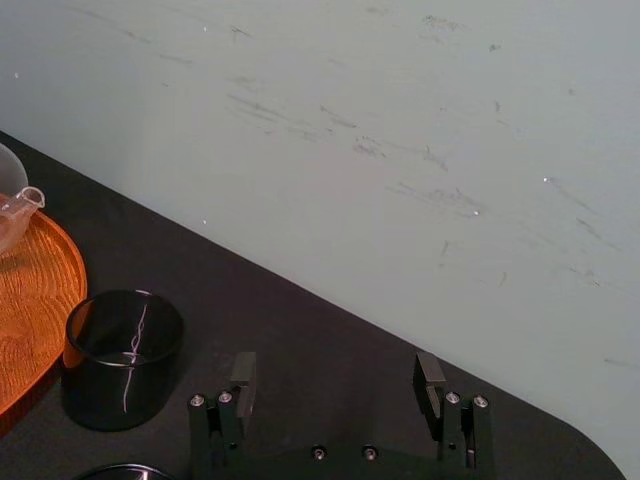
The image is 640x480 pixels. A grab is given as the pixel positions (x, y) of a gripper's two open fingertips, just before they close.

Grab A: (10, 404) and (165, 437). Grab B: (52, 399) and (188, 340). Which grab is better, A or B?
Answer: B

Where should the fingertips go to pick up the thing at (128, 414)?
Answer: [[41, 354], [193, 363]]

